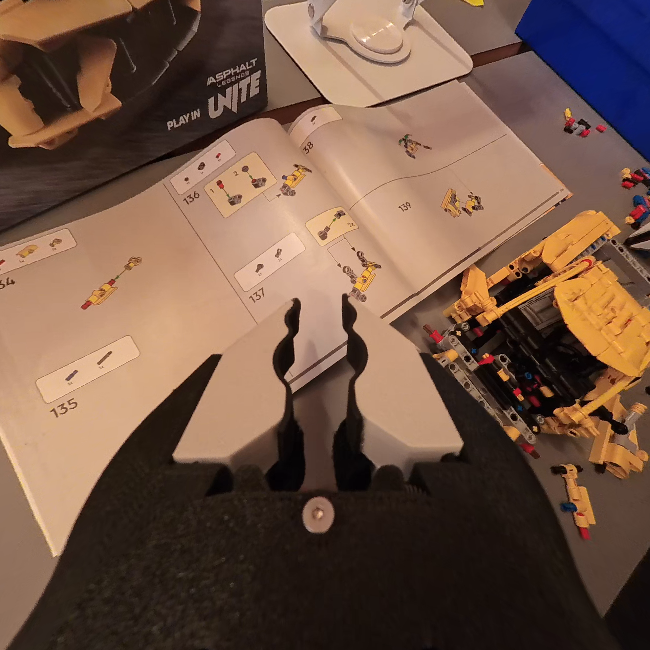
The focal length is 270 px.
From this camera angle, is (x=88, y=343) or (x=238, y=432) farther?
(x=88, y=343)

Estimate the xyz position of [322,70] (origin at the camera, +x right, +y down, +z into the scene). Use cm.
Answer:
(-0.3, -27.3, 29.3)

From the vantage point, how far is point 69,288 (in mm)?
183

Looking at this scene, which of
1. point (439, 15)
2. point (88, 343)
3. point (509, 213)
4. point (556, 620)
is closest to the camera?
point (556, 620)

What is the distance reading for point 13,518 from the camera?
0.15 meters

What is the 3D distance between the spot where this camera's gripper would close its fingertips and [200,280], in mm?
104

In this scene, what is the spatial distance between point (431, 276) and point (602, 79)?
1.340 feet

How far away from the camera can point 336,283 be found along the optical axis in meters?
0.19

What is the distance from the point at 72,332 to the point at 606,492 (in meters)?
0.40

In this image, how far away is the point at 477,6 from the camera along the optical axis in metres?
0.40

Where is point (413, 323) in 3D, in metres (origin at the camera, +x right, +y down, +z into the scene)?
(0.073, -0.001, 0.225)

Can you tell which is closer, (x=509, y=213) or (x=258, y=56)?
(x=258, y=56)

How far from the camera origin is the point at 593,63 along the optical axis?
347 millimetres

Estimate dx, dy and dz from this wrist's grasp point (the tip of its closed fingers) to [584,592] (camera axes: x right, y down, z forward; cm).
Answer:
(4.2, 5.8, -10.8)

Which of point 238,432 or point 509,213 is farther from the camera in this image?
point 509,213

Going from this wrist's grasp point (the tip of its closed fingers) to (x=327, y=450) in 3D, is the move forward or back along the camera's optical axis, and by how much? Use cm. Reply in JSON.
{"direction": "forward", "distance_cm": 3.1}

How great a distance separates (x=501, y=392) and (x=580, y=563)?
0.439ft

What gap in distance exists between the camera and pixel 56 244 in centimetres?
19.0

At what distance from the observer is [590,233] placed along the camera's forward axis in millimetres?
224

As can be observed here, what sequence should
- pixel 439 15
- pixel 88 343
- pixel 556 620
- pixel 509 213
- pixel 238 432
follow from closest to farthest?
pixel 556 620, pixel 238 432, pixel 88 343, pixel 509 213, pixel 439 15

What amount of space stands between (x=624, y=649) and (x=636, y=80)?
1.805 ft

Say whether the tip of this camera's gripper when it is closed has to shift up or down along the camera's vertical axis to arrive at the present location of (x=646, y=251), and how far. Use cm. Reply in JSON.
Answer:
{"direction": "up", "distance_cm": 6.7}

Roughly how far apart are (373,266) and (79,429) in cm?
21.1

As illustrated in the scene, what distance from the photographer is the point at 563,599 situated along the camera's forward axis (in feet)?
0.14

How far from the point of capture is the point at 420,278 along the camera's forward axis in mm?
215

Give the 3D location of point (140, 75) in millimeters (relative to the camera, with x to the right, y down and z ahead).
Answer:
(-120, -163, 178)

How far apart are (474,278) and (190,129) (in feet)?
0.88
